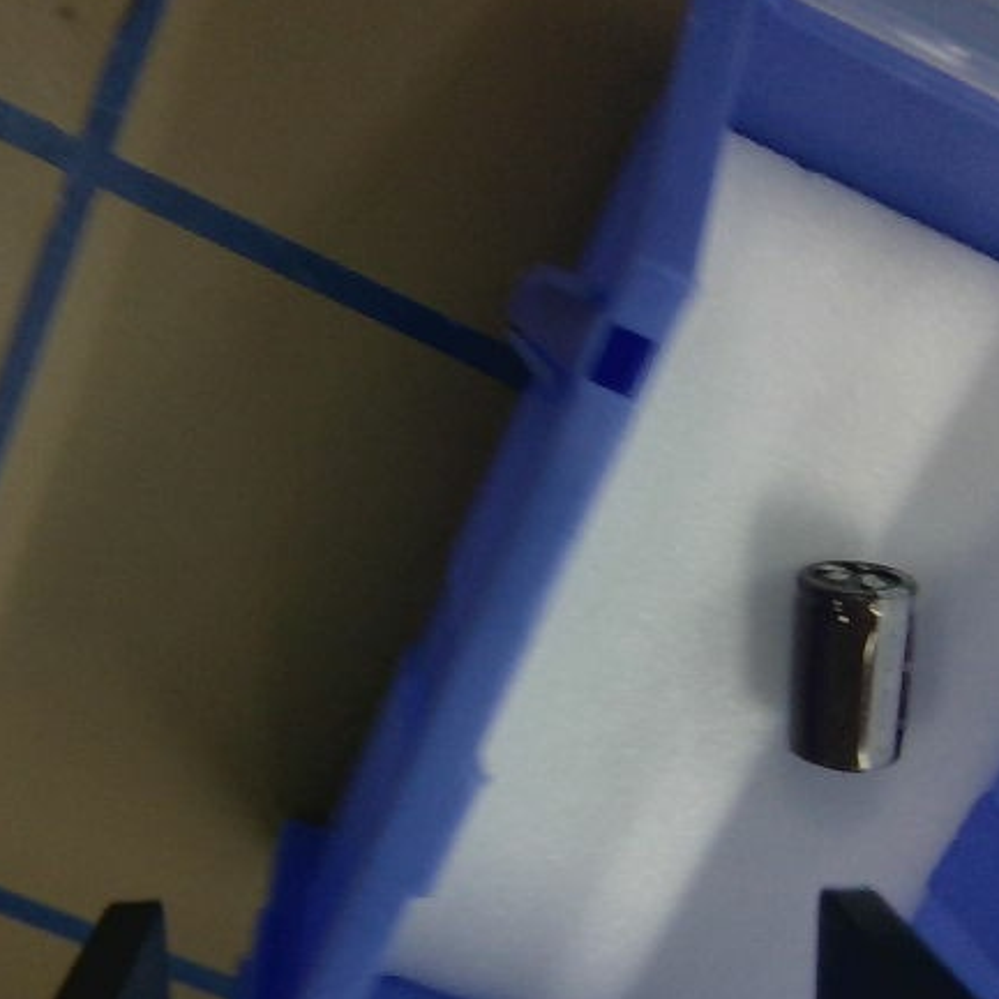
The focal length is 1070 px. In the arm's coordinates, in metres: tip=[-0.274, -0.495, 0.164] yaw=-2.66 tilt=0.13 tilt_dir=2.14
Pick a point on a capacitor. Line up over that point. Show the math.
Capacitor: at (852, 605)
Spot straight below the gripper: (465, 781)
Gap right in the picture ≈ 0.118 m
Gap up in the picture ≈ -0.001 m
Picture right, in the arm's axes = (cos(yaw), sin(yaw)) = (cos(-2.66), sin(-2.66)) = (-0.886, -0.463)
Picture up, in the arm's axes = (-sin(yaw), cos(yaw)) = (0.463, -0.886)
Move = gap right × picture right + gap up × picture up = 0.118 × (-0.886, -0.463) + (-0.001) × (0.463, -0.886) = (-0.105, -0.054) m
Target = tip + move = (-0.274, -0.495) + (-0.105, -0.054) = (-0.379, -0.549) m
Length of the move = √((-0.105)² + (-0.054)²) = 0.118 m
Already lined up (within 0.02 m)? 0.118 ≥ 0.02, so no
